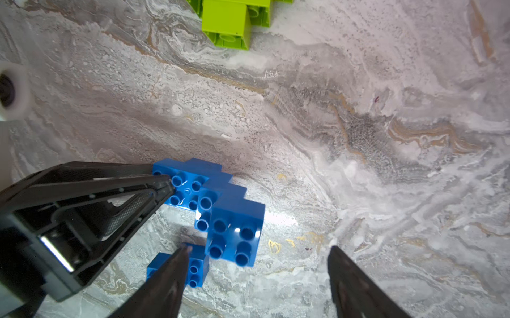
Operator: Name the horizontal side of the blue brick located at (229, 216), as seen in the picture, where the gripper is.
Robot: right
Operator: To get the blue brick located at (229, 216) onto the lime-green lego staircase, is the required image direction down or up?
Robot: up
Operator: Which horizontal direction in the frame should the gripper slide to get away from the lime-green lego staircase?
Robot: right
Operator: Quick check: if the gripper pushes 40mm straight ahead, do the fingertips stop short of the lime-green lego staircase?
Robot: yep
